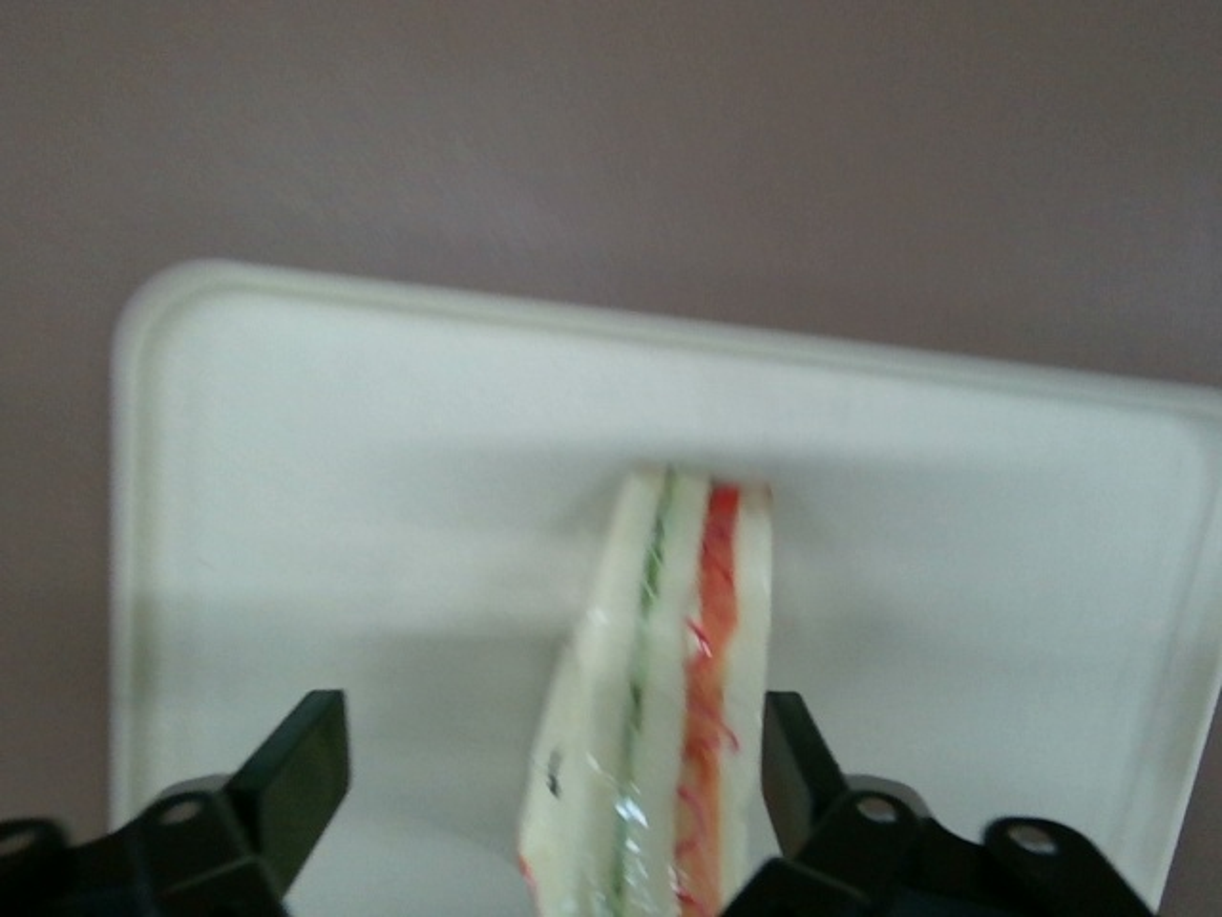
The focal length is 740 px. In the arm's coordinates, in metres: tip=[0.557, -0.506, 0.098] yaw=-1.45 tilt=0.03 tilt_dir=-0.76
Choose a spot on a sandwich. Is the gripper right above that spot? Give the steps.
Sandwich: at (667, 709)
Going straight down, the gripper lands at: (572, 582)
Error right in the picture ≈ 0.026 m
Error up in the picture ≈ -0.013 m
Picture right, in the arm's axes = (cos(yaw), sin(yaw)) = (cos(-1.45), sin(-1.45)) = (0.121, -0.993)
Picture up, in the arm's axes = (-sin(yaw), cos(yaw)) = (0.993, 0.121)
Move = error right × picture right + error up × picture up = 0.026 × (0.121, -0.993) + (-0.013) × (0.993, 0.121) = (-0.010, -0.027) m
New position = tip + move = (0.557, -0.506) + (-0.010, -0.027) = (0.547, -0.533) m
Length of the move = √((-0.010)² + (-0.027)²) = 0.029 m
Lined up (within 0.02 m)? 0.029 ≥ 0.02, so no
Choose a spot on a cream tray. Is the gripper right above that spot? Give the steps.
Cream tray: at (344, 478)
Going straight down, the gripper lands at: (572, 582)
Error right in the picture ≈ -0.076 m
Error up in the picture ≈ 0.037 m
Picture right, in the arm's axes = (cos(yaw), sin(yaw)) = (cos(-1.45), sin(-1.45)) = (0.121, -0.993)
Picture up, in the arm's axes = (-sin(yaw), cos(yaw)) = (0.993, 0.121)
Move = error right × picture right + error up × picture up = -0.076 × (0.121, -0.993) + 0.037 × (0.993, 0.121) = (0.028, 0.080) m
New position = tip + move = (0.557, -0.506) + (0.028, 0.080) = (0.585, -0.426) m
Length of the move = √(0.028² + 0.080²) = 0.085 m
Lined up (within 0.02 m)? 0.085 ≥ 0.02, so no
